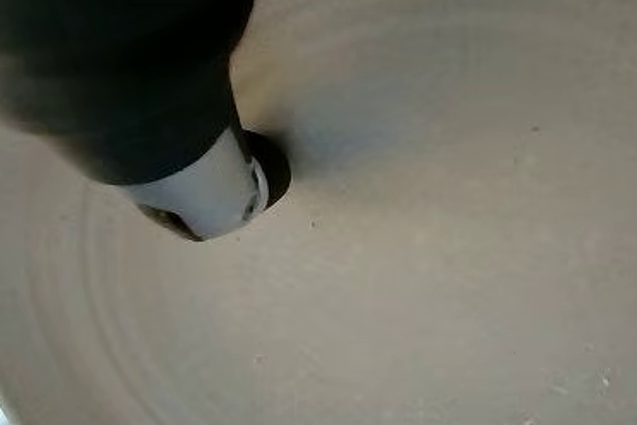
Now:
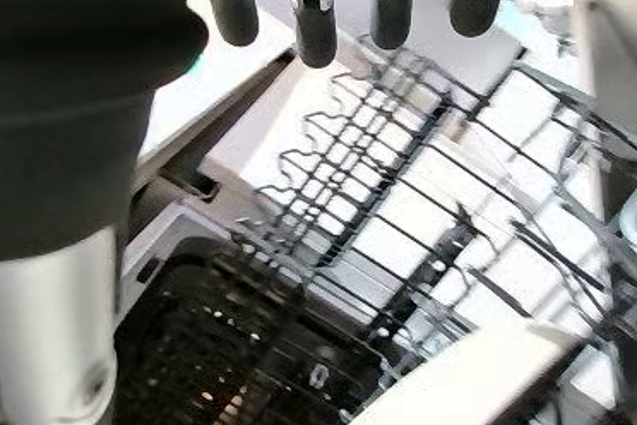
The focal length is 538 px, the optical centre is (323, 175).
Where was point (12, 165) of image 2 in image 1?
on the gripper
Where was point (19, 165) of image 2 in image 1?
on the gripper
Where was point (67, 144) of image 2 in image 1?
on the gripper
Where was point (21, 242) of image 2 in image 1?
on the gripper
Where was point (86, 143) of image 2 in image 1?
on the gripper
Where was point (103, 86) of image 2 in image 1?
on the gripper
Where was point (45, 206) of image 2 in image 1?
on the gripper
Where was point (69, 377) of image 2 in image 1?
on the gripper
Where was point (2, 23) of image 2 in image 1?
on the gripper
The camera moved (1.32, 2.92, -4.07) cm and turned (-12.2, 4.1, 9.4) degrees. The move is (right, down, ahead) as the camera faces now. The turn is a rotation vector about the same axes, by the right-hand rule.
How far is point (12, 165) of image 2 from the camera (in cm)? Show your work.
Same point in image 1: it moves with the camera, so can't triangulate
Estimated depth ≈ 5.8 cm
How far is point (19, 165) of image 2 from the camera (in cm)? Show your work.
Same point in image 1: it moves with the camera, so can't triangulate
Estimated depth ≈ 5.9 cm
